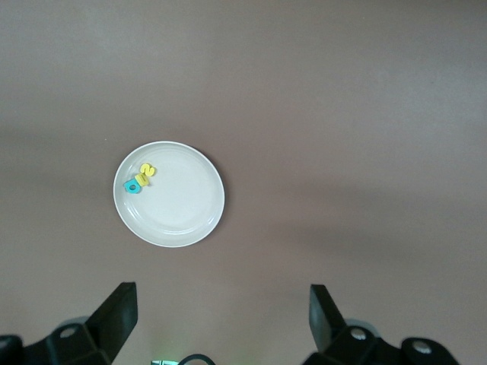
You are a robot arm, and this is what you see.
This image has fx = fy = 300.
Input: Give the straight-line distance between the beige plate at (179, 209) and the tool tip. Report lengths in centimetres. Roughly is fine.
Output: 41
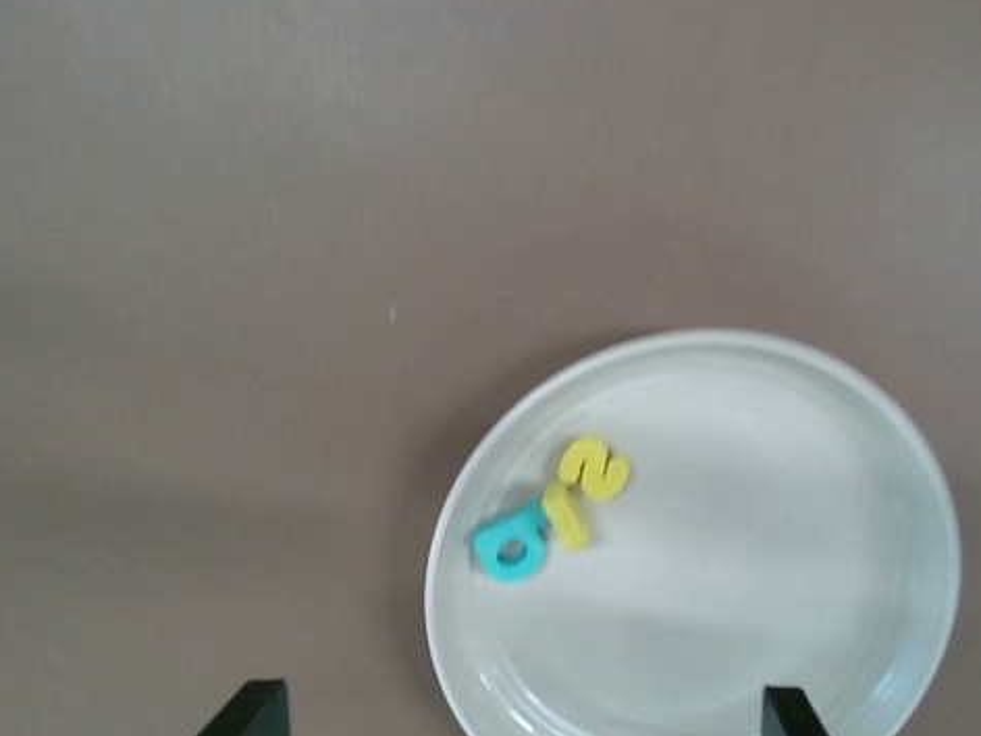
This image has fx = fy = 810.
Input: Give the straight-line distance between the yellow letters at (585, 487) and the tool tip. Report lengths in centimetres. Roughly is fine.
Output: 14
